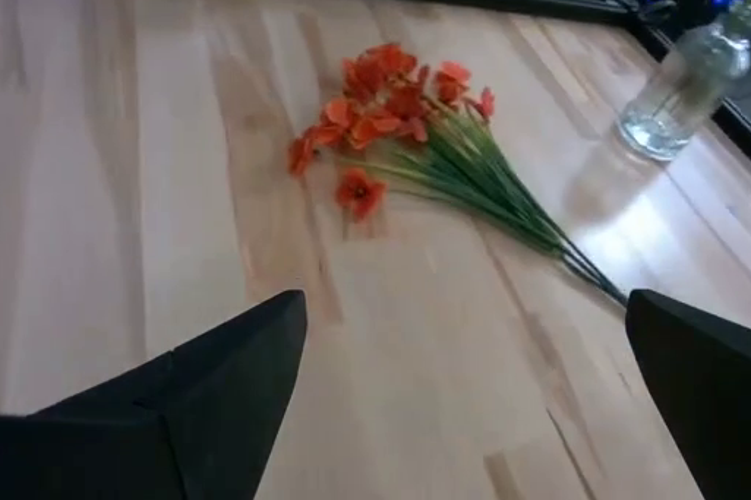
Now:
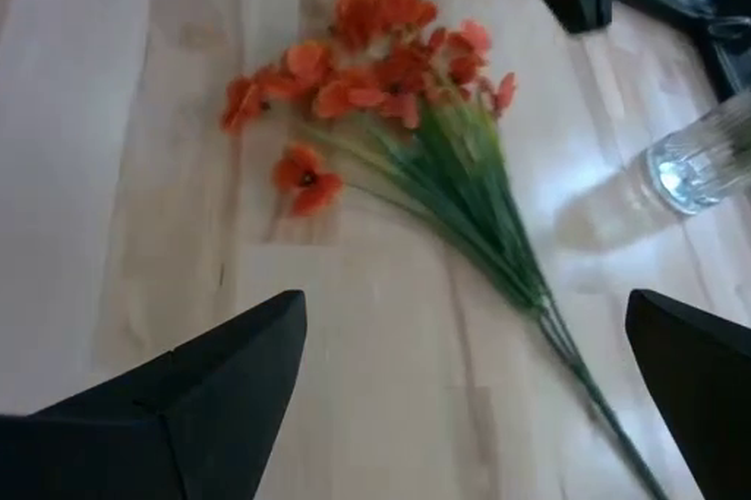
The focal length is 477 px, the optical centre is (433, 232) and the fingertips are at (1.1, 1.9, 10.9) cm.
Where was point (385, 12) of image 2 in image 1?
[382, 69]
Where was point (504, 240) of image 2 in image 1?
[515, 203]
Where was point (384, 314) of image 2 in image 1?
[442, 274]
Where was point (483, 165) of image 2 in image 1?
[483, 154]
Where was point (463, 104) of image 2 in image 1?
[455, 115]
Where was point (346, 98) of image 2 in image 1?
[374, 128]
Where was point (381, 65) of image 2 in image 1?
[388, 104]
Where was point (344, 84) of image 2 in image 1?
[370, 119]
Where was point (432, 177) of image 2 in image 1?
[448, 173]
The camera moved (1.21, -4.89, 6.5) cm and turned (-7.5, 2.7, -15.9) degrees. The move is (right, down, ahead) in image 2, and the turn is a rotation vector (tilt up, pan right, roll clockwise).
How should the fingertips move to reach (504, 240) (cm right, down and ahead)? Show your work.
Same point in image 1: (515, 203)
Lens distortion: small
Corrected for the turn = (515, 203) rotated by (7.5, -2.7, 15.9) degrees = (507, 162)
Parallax in y = 162 − 240 = -78 px
Pixels from centre = 162 − 232 = -70 px
Depth = (focal length × move down − pixels from centre × move ahead) ÷ parallax = (477 × (-4.89) − (-70) × 6.5) ÷ (-78) = (-2332.53 − (-455)) ÷ (-78) = -1877.53 ÷ (-78) = 24.1 cm
Right of the camera = (x − centre x) × depth ÷ focal length = (504 − 433) × 24.1 ÷ 477 = 3.6 cm
Down from the camera = (y − centre y) × depth ÷ focal length = (240 − 232) × 24.1 ÷ 477 = 0.4 cm
Offset = (right, down, depth) − fingertips = (3.6, 0.4, 24.1) − (1.1, 1.9, 10.9) = (2.5, -1.5, 13.2) cm
Would closing now pinch that exact spot? no
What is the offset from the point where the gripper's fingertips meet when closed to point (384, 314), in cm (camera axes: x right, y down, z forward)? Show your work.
Same point in image 1: (442, 274)
Lens distortion: small
Corrected for the turn = (442, 274) rotated by (7.5, -2.7, 15.9) degrees = (417, 210)
Parallax in y = 210 − 314 = -104 px
Pixels from centre = 210 − 232 = -22 px
Depth = (focal length × move down − pixels from centre × move ahead) ÷ parallax = (477 × (-4.89) − (-22) × 6.5) ÷ (-104) = (-2332.53 − (-143)) ÷ (-104) = -2189.53 ÷ (-104) = 21.1 cm
Right of the camera = (x − centre x) × depth ÷ focal length = (384 − 433) × 21.1 ÷ 477 = -2.2 cm
Down from the camera = (y − centre y) × depth ÷ focal length = (314 − 232) × 21.1 ÷ 477 = 3.6 cm
Offset = (right, down, depth) − fingertips = (-2.2, 3.6, 21.1) − (1.1, 1.9, 10.9) = (-3.3, 1.7, 10.2) cm
Would closing now pinch that exact spot? no
